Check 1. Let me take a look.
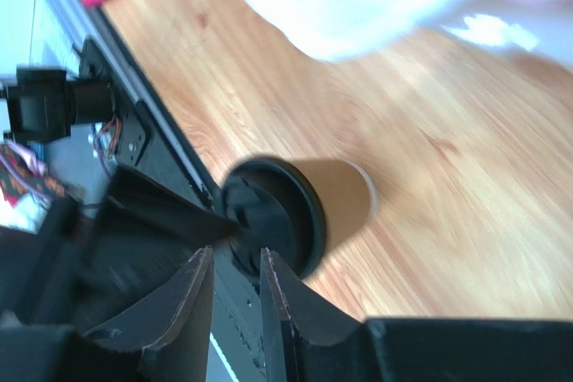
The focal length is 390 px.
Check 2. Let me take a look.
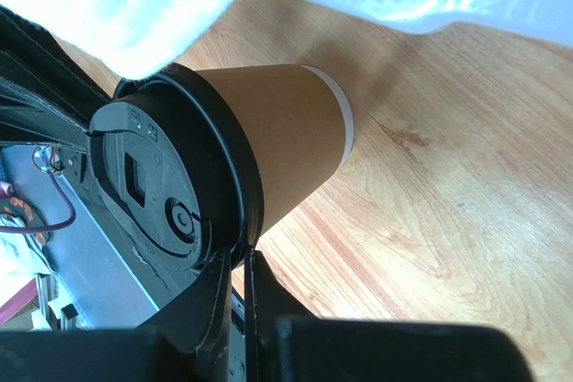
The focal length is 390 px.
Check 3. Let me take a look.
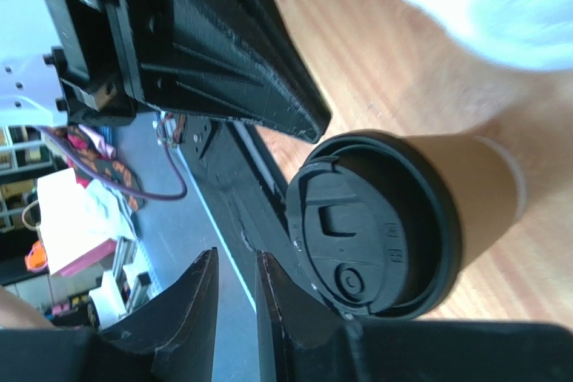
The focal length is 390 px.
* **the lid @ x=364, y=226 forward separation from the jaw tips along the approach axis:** 0.016 m.
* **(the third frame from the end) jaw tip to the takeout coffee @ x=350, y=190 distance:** 0.144 m.
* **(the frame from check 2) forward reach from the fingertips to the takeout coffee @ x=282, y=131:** 0.034 m.
